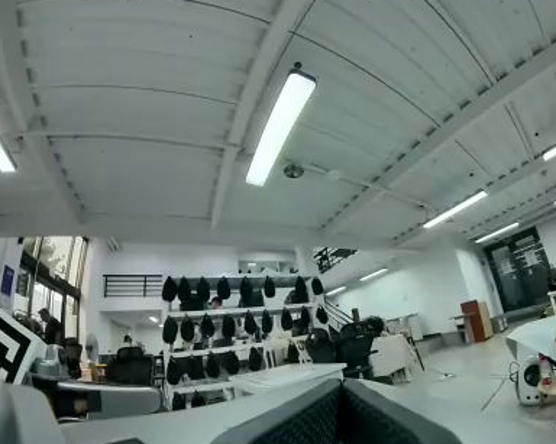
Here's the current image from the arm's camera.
Q1. Give the depth of the spot at (340, 168) relative to the camera. (in m) Number only.
A1. 2.75

Q2. Quick one: depth of the spot at (158, 139), in m? Number only.
A2. 2.22

Q3. What's the camera depth reading for the spot at (238, 130), in m? Number only.
A3. 1.98

Q4. camera to the spot at (439, 164) distance pls
(in m) Number only.
A4. 2.55

Q5. Which sits further from the lens, the spot at (254, 381) or the spot at (398, 171)?
A5. spot at (398, 171)

Q6. distance from camera to the spot at (440, 376), in m? Number only.
A6. 2.00

